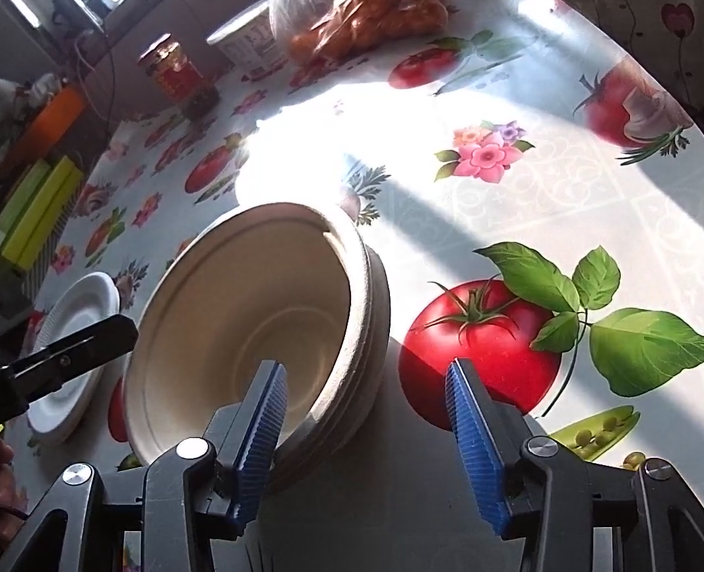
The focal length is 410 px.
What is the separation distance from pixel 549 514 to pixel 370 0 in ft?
1.390

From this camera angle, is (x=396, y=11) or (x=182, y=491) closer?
(x=182, y=491)

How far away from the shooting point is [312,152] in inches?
12.22

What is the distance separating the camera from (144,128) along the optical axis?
27.71 inches

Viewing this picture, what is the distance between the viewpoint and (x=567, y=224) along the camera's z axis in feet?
0.545

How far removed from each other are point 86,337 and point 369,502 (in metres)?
0.144

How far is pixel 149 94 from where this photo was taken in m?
0.755

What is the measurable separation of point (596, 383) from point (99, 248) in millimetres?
568

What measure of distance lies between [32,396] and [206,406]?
8.5 centimetres

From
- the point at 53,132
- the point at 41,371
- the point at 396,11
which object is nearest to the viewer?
the point at 41,371

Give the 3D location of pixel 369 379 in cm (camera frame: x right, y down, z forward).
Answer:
(0.5, 2.9, 12.4)

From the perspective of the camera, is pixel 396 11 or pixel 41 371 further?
pixel 396 11

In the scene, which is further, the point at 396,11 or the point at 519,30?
the point at 396,11

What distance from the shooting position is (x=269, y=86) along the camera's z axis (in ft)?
1.527

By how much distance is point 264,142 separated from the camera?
370 mm

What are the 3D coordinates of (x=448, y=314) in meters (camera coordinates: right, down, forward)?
(0.042, 0.013, 0.176)

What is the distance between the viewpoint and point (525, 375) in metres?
0.144

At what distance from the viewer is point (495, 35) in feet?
0.915

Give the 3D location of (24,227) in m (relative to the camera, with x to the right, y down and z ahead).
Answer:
(-0.640, -0.103, 0.593)

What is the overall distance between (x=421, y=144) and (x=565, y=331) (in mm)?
156

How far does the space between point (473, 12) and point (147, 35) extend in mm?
686

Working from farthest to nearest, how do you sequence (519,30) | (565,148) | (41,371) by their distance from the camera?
1. (519,30)
2. (565,148)
3. (41,371)

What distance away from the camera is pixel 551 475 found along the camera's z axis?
0.067 metres
